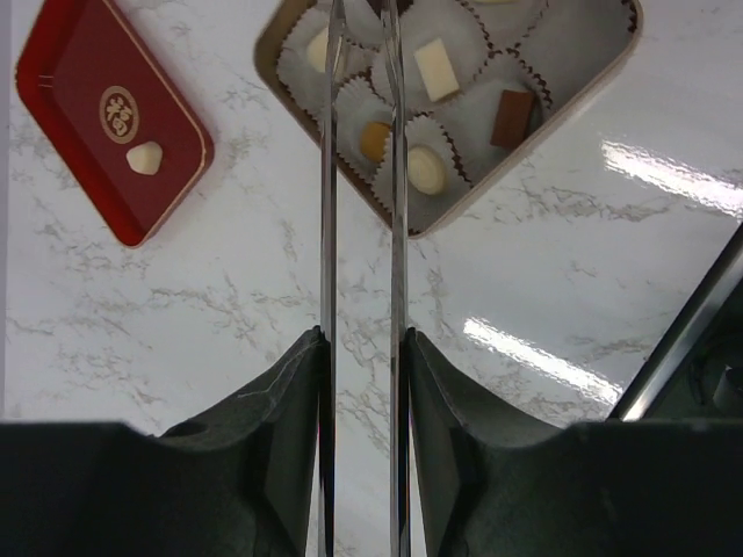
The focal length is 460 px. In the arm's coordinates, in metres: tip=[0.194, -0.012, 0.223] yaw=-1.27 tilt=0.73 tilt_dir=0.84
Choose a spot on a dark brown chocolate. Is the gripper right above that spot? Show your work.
Dark brown chocolate: at (517, 103)
Going straight down, the gripper lands at: (487, 240)
Offset right in the picture ~ 0.018 m
Offset up in the picture ~ 0.094 m
Picture right, in the arm's axes = (cos(yaw), sin(yaw)) = (cos(-1.27), sin(-1.27)) = (0.296, -0.955)
Picture up, in the arm's axes = (-sin(yaw), cos(yaw)) = (0.955, 0.296)
Move = offset right * picture right + offset up * picture up = 0.018 * (0.296, -0.955) + 0.094 * (0.955, 0.296) = (0.095, 0.011) m
Goal = tip + move = (0.194, -0.012) + (0.095, 0.011) = (0.289, -0.001) m
Distance to move = sqrt(0.095**2 + 0.011**2) = 0.096 m
Lined up (within 0.02 m)? 0.096 >= 0.02, so no
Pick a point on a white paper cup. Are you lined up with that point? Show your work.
White paper cup: at (424, 132)
Going straight down, the gripper lands at: (487, 240)
Offset right in the picture ~ -0.045 m
Offset up in the picture ~ 0.077 m
Picture right, in the arm's axes = (cos(yaw), sin(yaw)) = (cos(-1.27), sin(-1.27)) = (0.296, -0.955)
Picture up, in the arm's axes = (-sin(yaw), cos(yaw)) = (0.955, 0.296)
Move = offset right * picture right + offset up * picture up = -0.045 * (0.296, -0.955) + 0.077 * (0.955, 0.296) = (0.060, 0.066) m
Goal = tip + move = (0.194, -0.012) + (0.060, 0.066) = (0.254, 0.054) m
Distance to move = sqrt(0.060**2 + 0.066**2) = 0.089 m
Lined up (within 0.02 m)? 0.089 >= 0.02, so no
